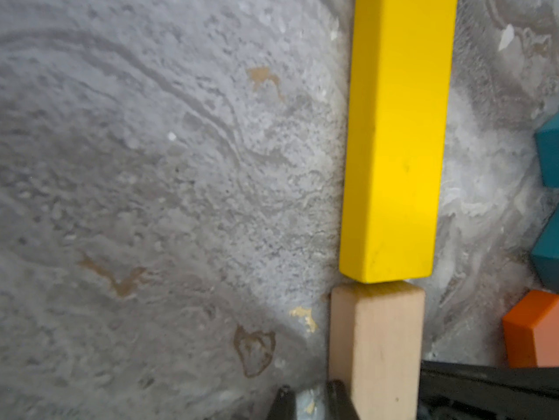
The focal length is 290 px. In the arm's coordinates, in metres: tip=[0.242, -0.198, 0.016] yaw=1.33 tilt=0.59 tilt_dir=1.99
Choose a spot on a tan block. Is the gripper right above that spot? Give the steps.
Tan block: pixel (376, 360)
Where the gripper would land: (307, 388)
Offset right in the image ≈ 0.015 m
Offset up in the image ≈ 0.014 m
Image right, in the arm's axes = (cos(yaw), sin(yaw)) = (cos(1.33), sin(1.33)) = (0.238, 0.971)
Image up, in the arm's axes = (-sin(yaw), cos(yaw)) = (-0.971, 0.238)
Move = offset right × image right + offset up × image up = 0.015 × (0.238, 0.971) + 0.014 × (-0.971, 0.238) = (-0.010, 0.018) m
New position = tip + move = (0.242, -0.198) + (-0.010, 0.018) = (0.232, -0.180) m
Distance to move = √((-0.010)² + 0.018²) = 0.021 m
Lined up (within 0.02 m)? 0.021 ≥ 0.02, so no
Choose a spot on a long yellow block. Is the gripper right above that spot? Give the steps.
Long yellow block: pixel (399, 118)
Where the gripper would land: (307, 388)
Offset right in the image ≈ 0.020 m
Offset up in the image ≈ 0.080 m
Image right, in the arm's axes = (cos(yaw), sin(yaw)) = (cos(1.33), sin(1.33)) = (0.238, 0.971)
Image up, in the arm's axes = (-sin(yaw), cos(yaw)) = (-0.971, 0.238)
Move = offset right × image right + offset up × image up = 0.020 × (0.238, 0.971) + 0.080 × (-0.971, 0.238) = (-0.073, 0.038) m
New position = tip + move = (0.242, -0.198) + (-0.073, 0.038) = (0.169, -0.160) m
Distance to move = √((-0.073)² + 0.038²) = 0.082 m
Lined up (within 0.02 m)? 0.082 ≥ 0.02, so no
